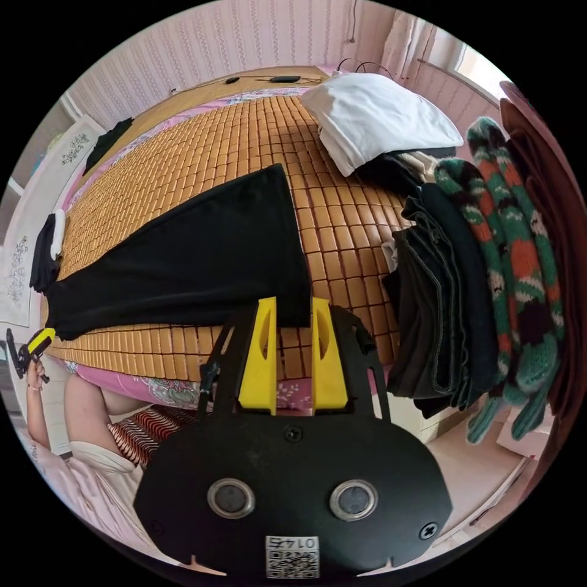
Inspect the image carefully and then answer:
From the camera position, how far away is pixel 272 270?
0.646 feet

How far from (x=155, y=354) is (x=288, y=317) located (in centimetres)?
19.9

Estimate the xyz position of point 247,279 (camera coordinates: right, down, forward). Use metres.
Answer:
(-0.055, -0.023, 0.196)

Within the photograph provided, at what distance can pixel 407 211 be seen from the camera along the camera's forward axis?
0.162 m

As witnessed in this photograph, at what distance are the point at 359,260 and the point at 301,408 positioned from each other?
0.190 meters

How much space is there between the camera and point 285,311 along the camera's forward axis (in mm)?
189

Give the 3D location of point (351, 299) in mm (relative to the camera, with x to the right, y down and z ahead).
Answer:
(66, 1, 191)

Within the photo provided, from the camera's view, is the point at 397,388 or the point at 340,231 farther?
the point at 340,231

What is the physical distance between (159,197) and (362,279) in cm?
38.3

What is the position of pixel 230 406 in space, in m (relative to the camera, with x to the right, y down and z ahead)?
(-0.024, 0.040, 0.054)

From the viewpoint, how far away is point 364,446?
39 millimetres

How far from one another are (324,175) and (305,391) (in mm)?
301

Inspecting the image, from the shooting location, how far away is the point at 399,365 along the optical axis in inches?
5.53

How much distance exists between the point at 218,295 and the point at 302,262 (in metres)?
0.108

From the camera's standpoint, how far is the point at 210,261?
7.93 inches

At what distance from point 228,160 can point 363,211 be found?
0.844 ft

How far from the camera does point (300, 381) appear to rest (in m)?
0.178

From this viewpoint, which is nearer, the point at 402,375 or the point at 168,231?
the point at 402,375

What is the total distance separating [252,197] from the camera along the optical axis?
21.5 centimetres

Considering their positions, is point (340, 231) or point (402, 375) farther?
point (340, 231)

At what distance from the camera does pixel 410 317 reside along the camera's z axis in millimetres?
136
